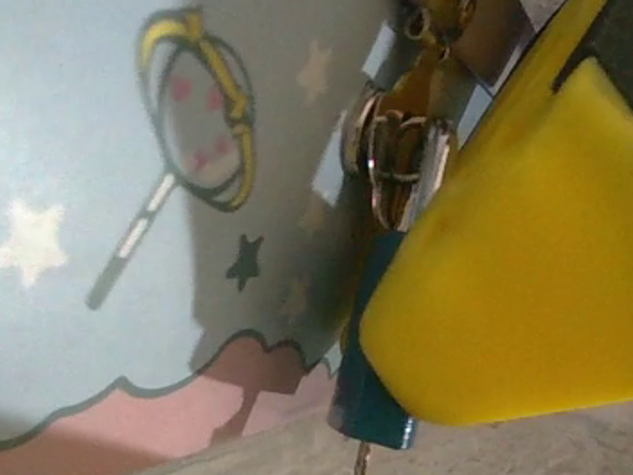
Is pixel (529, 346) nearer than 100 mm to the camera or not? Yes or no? yes
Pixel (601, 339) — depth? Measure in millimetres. 70 mm
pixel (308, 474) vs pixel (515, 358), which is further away pixel (308, 474)
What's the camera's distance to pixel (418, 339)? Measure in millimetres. 76 mm
